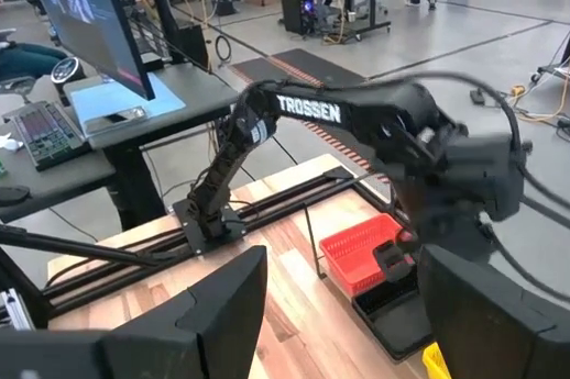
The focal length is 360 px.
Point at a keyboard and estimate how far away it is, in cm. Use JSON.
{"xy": [54, 125], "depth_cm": 119.6}
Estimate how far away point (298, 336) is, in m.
0.634
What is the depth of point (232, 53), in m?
5.156
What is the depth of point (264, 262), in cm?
9.9
